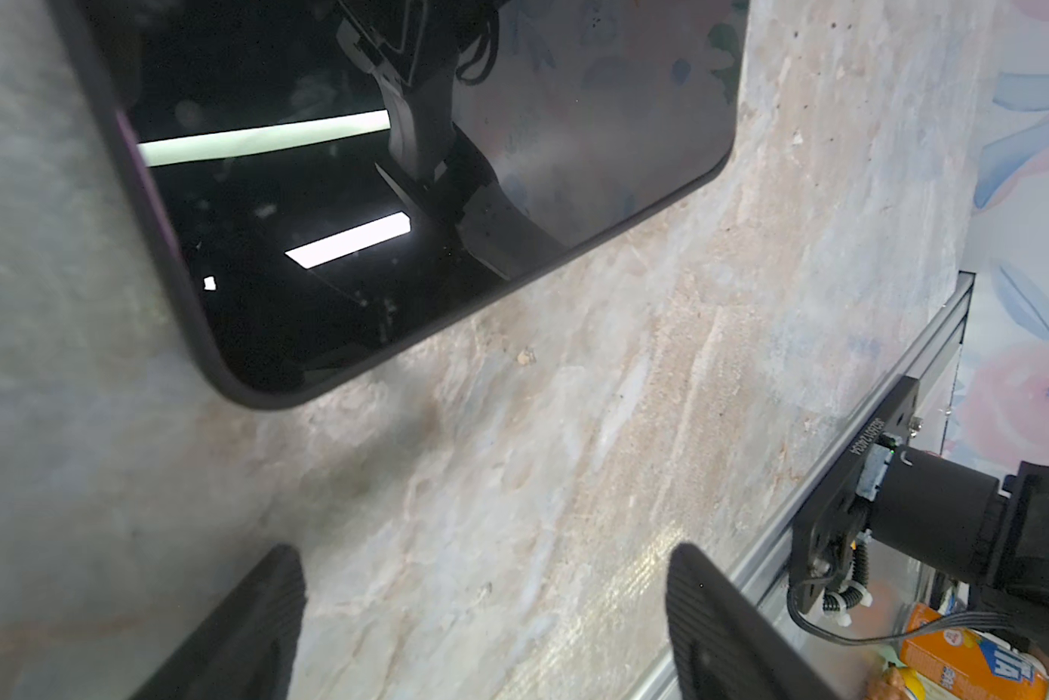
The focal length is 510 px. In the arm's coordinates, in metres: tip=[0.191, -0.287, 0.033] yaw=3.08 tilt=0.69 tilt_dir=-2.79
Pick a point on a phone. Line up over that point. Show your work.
Phone: at (404, 34)
Spot straight below the gripper: (412, 505)
Gap right in the picture ≈ -0.006 m
Gap up in the picture ≈ 0.089 m
Picture right, in the arm's axes = (cos(yaw), sin(yaw)) = (cos(3.08), sin(3.08)) = (-0.998, 0.062)
Picture up, in the arm's axes = (-sin(yaw), cos(yaw)) = (-0.062, -0.998)
Move = gap right × picture right + gap up × picture up = -0.006 × (-0.998, 0.062) + 0.089 × (-0.062, -0.998) = (0.000, -0.089) m
Target = tip + move = (0.191, -0.287) + (0.000, -0.089) = (0.191, -0.376) m
Length of the move = √(0.000² + (-0.089)²) = 0.089 m
Lined up already (within 0.02 m)? 0.089 ≥ 0.02, so no
